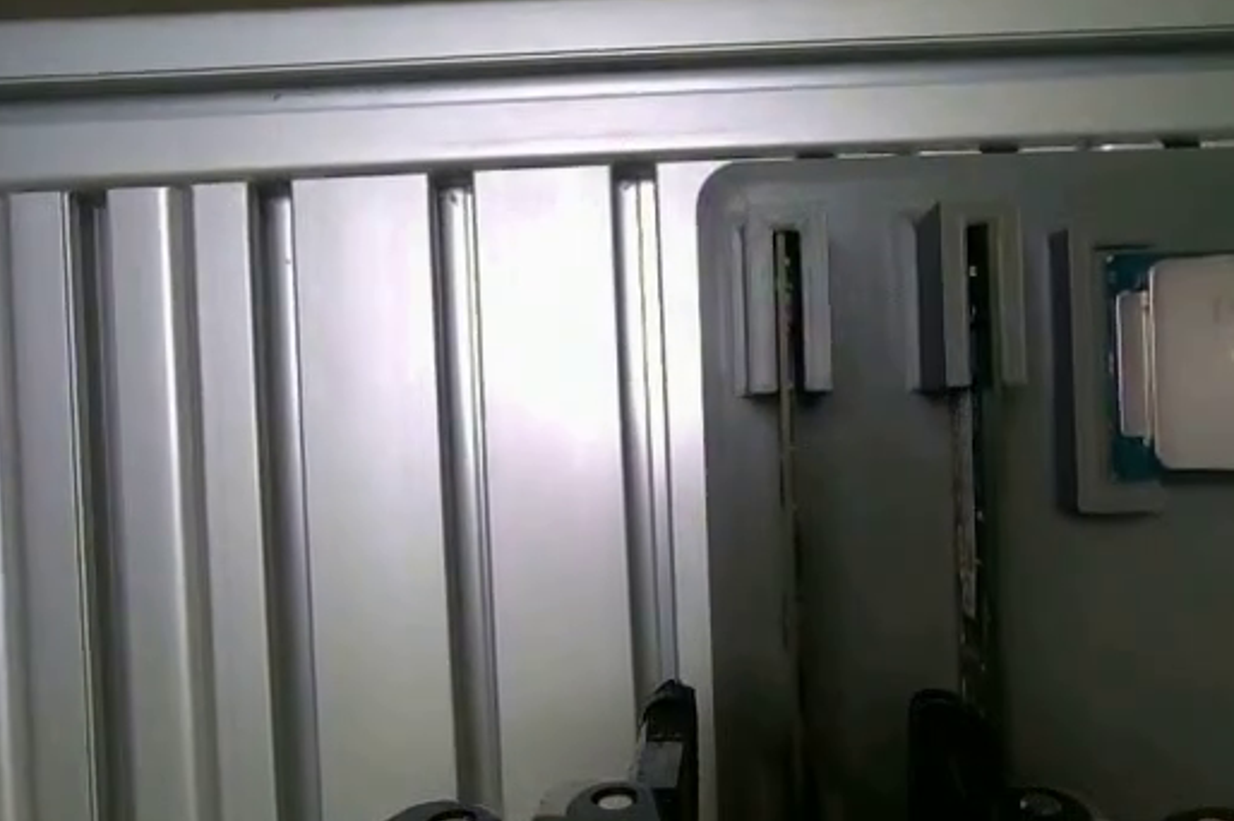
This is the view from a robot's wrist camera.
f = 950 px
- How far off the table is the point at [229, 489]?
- 0.0 cm.
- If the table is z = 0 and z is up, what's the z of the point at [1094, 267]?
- 1.7 cm.
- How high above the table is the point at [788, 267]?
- 2.7 cm.
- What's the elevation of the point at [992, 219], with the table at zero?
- 3.0 cm.
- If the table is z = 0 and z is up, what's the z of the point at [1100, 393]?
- 1.8 cm.
